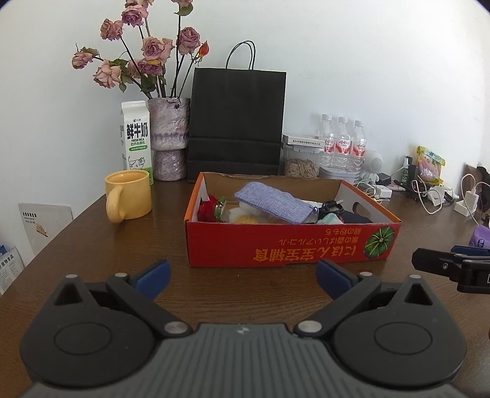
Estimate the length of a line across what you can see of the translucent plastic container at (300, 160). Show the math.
Actual size ~ 10.9 cm
Edge pixels: (282, 160), (319, 162)
Size in pixels = sqrt((319 - 282)**2 + (162 - 160)**2) = 37 px
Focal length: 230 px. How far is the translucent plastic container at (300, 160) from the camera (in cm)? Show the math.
Depth = focal length * actual size / size in pixels = 230 * 10.9 / 37 = 67.8 cm
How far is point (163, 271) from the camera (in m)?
0.119
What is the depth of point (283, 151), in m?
0.642
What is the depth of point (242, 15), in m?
0.547
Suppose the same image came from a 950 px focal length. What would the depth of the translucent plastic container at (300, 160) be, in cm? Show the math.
Depth = focal length * actual size / size in pixels = 950 * 10.9 / 37 = 279.9 cm
